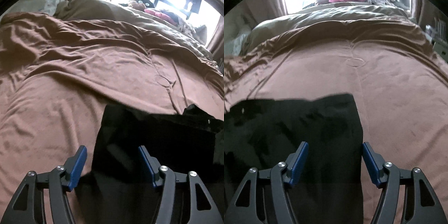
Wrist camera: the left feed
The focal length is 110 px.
Input: Range to the brown bedspread at column 50, row 103 (cm)? Digits only.
Output: 17
Input: How far is the spot at column 182, row 57 from me, looking through this camera (cm)? Digits only.
Output: 41
Input: What depth does the camera see the spot at column 101, row 33 at (cm)? Digits only.
Output: 36
Input: Judging from the image, how far is the spot at column 182, row 57 from the brown bedspread at column 50, row 103 (cm)? Digits only.
Output: 61
Input: Give me the depth of the spot at column 61, row 172. Answer in cm. Digits only.
Output: 6
